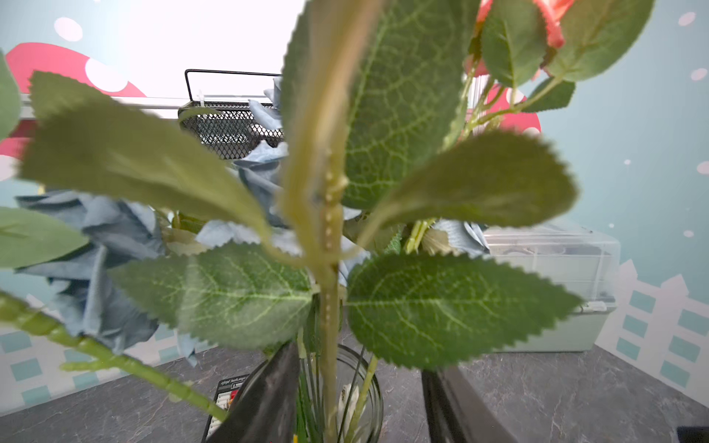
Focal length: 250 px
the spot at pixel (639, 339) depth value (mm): 468
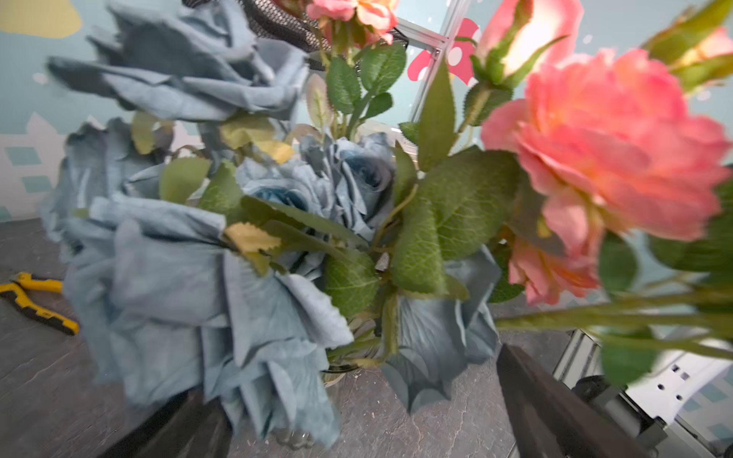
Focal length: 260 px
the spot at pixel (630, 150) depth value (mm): 66
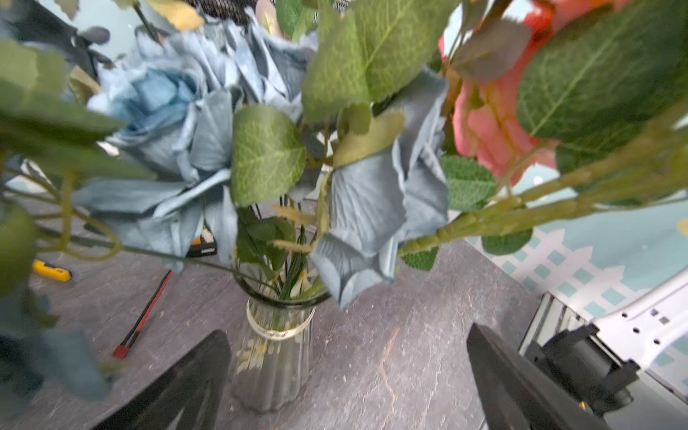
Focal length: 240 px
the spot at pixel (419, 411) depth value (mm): 344
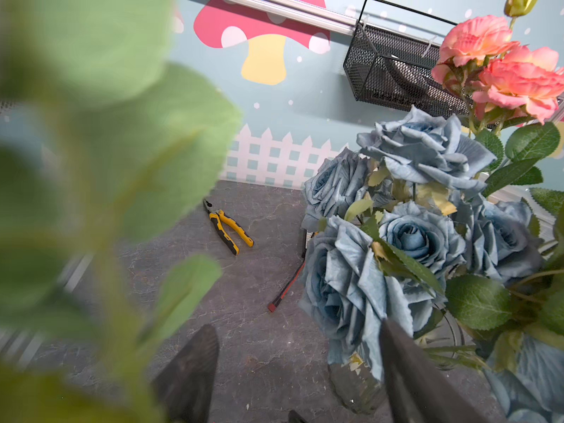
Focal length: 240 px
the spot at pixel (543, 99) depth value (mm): 196
